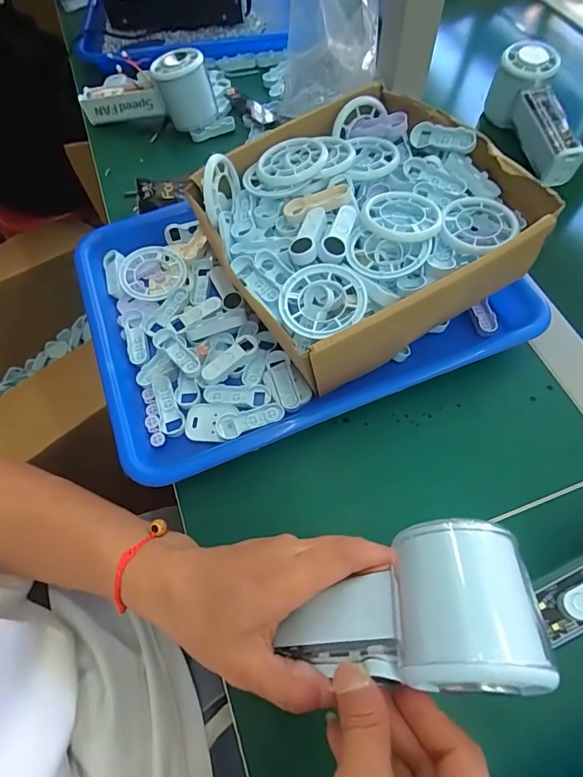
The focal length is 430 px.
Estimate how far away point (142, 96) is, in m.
0.45
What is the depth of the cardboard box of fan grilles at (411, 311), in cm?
33.6
